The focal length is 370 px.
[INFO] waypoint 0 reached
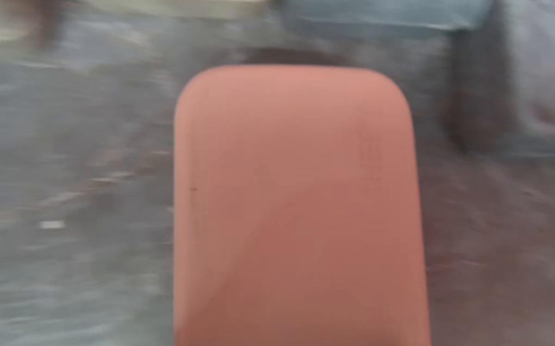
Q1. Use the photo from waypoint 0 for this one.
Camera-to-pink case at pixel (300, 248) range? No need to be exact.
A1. Approximately 94 mm.

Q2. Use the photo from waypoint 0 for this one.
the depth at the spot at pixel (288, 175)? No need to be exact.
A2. Estimated at 97 mm.

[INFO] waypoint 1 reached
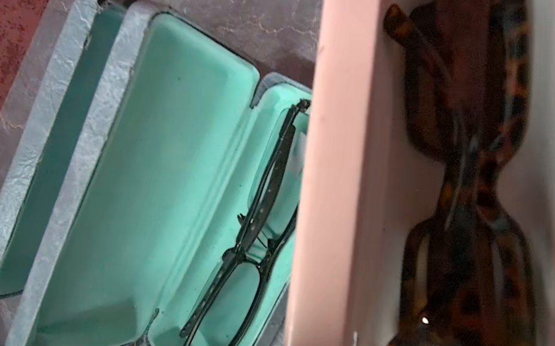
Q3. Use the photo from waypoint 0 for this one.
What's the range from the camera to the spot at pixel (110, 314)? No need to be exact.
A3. About 120 mm from the camera.

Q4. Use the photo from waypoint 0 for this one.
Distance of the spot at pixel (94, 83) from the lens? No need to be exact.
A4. I'd estimate 128 mm.

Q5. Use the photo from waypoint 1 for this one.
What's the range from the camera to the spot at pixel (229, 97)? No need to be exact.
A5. Its depth is about 183 mm.

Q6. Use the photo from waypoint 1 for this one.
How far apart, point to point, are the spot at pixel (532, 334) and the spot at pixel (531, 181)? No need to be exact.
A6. They're about 50 mm apart.

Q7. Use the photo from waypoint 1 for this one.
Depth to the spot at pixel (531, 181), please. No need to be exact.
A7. About 132 mm from the camera.

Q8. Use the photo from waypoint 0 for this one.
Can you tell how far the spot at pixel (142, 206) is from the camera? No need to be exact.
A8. The depth is 124 mm.

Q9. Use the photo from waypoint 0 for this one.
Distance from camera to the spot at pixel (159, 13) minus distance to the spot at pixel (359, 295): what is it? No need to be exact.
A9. Around 34 mm, I think.

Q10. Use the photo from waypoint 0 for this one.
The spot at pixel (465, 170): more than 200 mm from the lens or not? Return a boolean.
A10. False

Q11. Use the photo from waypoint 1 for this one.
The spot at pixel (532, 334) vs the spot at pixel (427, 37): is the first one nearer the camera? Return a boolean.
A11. True

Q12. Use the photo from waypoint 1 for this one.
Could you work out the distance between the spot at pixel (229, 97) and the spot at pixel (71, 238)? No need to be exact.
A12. It's about 91 mm.

